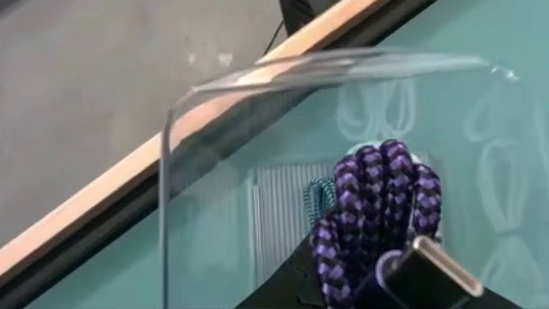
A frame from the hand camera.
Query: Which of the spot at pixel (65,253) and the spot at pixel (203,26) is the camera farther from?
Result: spot at pixel (203,26)
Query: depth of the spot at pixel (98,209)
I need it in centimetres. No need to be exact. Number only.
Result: 26
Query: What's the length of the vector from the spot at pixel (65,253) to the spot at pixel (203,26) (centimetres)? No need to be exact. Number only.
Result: 107
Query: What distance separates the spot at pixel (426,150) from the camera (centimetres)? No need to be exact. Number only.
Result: 25
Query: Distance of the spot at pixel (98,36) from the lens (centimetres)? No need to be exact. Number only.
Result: 129
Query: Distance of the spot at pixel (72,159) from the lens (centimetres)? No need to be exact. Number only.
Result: 122
